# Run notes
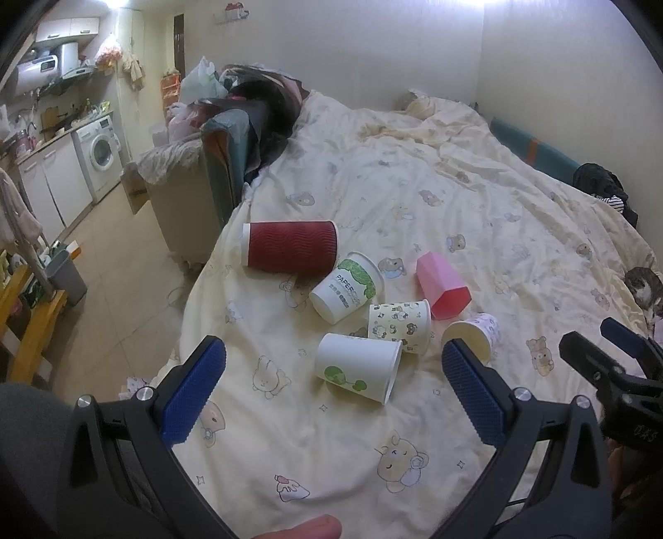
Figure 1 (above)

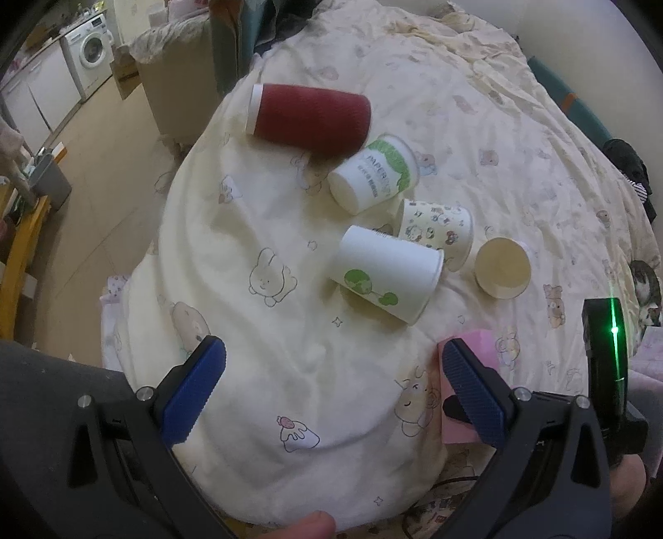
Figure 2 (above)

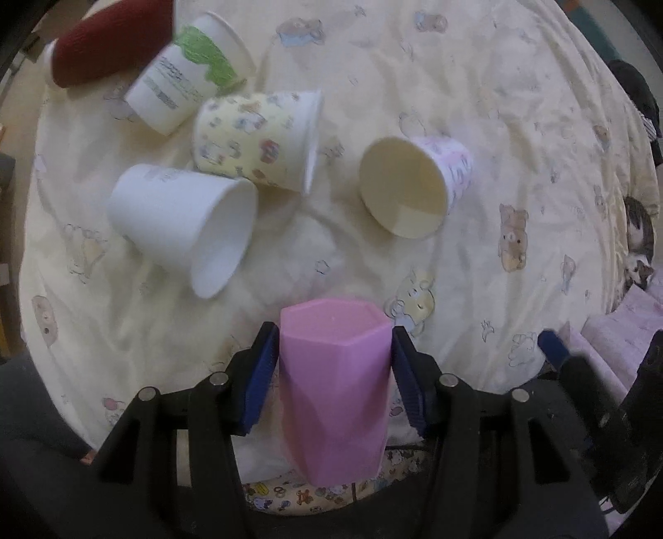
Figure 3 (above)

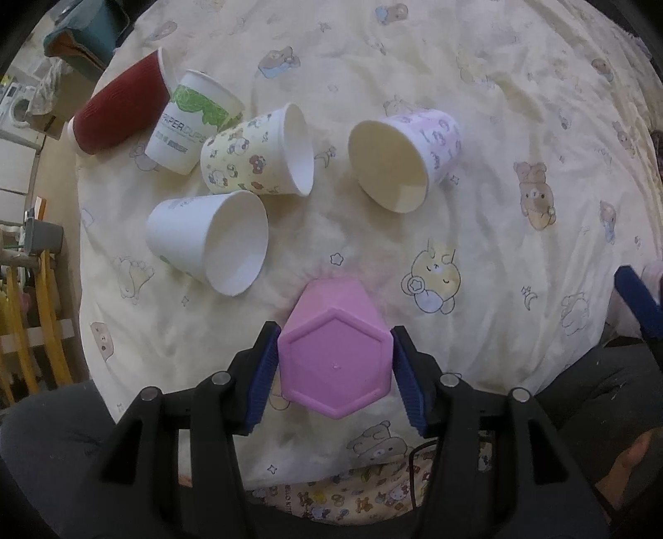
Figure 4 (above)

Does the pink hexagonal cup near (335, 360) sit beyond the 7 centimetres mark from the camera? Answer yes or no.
Yes.

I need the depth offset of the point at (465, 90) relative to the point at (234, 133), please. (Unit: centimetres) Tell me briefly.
Roughly 4.4 centimetres farther from the camera.

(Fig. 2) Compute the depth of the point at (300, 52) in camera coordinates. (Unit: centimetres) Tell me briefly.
That's 35.0 centimetres.

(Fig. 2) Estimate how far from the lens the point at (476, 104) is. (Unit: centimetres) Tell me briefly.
Roughly 45.0 centimetres from the viewpoint.

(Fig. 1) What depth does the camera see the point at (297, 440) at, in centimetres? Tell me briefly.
Roughly 19.5 centimetres from the viewpoint.

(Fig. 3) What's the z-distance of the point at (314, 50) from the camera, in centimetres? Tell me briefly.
I'd estimate 16.7 centimetres.

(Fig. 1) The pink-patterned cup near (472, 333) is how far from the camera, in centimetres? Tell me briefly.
About 26.6 centimetres.

